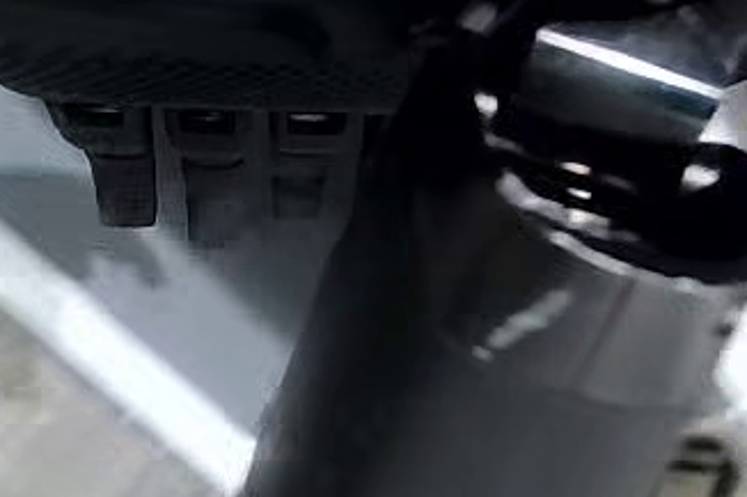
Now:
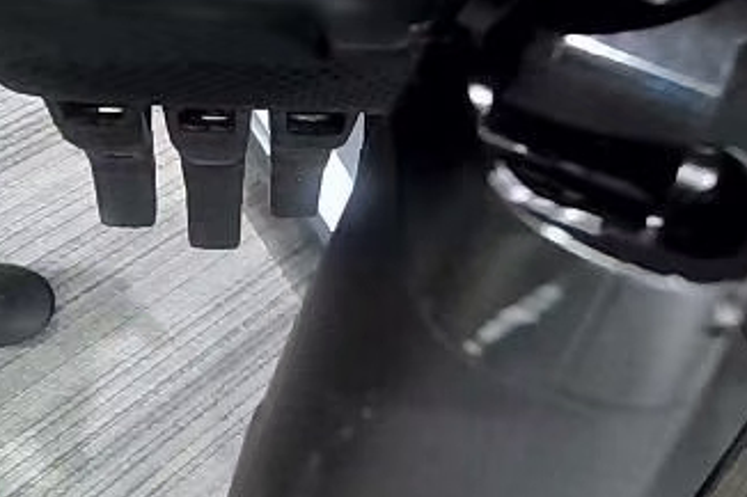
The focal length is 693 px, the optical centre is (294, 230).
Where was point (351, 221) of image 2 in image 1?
on the gripper
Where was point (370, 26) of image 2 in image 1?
on the gripper
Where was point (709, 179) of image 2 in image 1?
on the gripper
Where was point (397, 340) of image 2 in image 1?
on the gripper
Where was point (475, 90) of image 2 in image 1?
moved
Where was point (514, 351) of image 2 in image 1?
on the gripper
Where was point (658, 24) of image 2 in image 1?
on the gripper
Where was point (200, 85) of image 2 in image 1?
on the gripper
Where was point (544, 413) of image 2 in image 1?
on the gripper
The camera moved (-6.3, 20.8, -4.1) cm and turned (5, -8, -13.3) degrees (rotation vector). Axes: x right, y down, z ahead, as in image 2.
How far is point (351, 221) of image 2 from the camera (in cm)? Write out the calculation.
In image 1: it moves with the camera, so can't triangulate
Estimated depth ≈ 8.2 cm
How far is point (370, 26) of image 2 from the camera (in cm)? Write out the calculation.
In image 1: it moves with the camera, so can't triangulate
Estimated depth ≈ 6.1 cm
